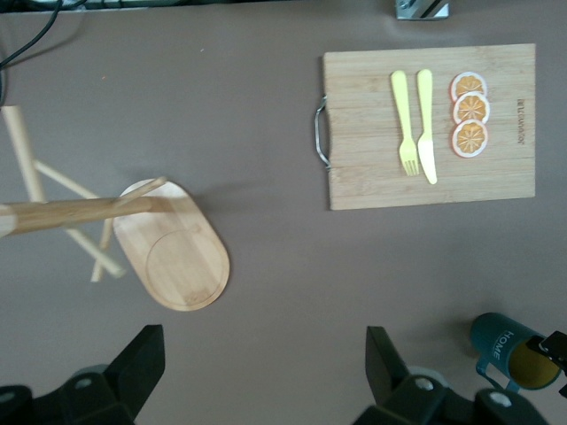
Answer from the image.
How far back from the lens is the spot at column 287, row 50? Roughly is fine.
53 centimeters
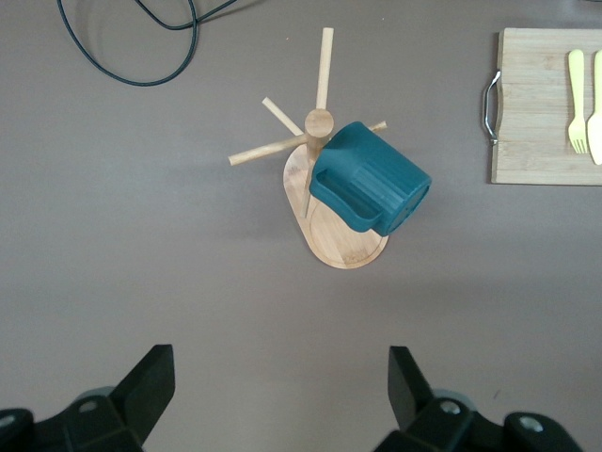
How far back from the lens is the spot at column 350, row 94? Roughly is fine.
59 centimeters
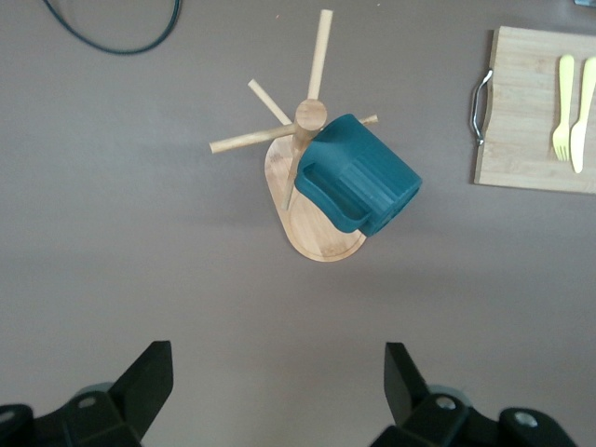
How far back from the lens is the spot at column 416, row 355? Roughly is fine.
61 centimeters
